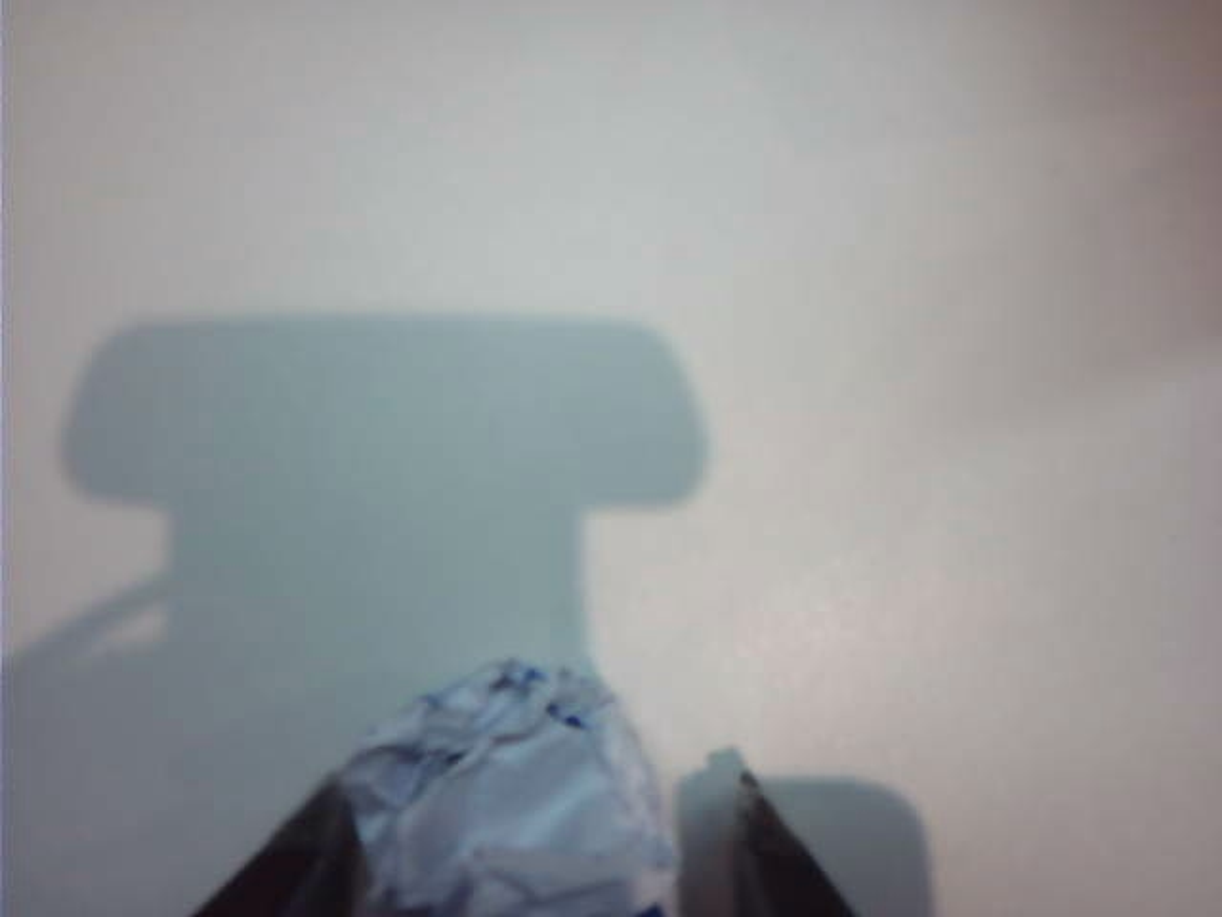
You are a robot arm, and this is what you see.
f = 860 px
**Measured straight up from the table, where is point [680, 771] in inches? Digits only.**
0.0

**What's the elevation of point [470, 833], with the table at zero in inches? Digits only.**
0.9

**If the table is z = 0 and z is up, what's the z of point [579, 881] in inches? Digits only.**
1.0

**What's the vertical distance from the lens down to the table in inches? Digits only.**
4.5

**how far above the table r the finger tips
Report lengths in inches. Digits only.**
0.6

